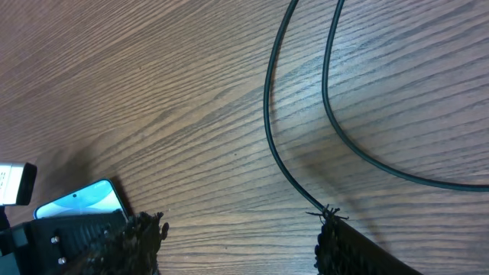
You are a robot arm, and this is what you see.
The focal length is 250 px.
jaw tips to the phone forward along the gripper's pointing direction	16.7 centimeters
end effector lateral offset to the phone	Left by 17.9 centimeters
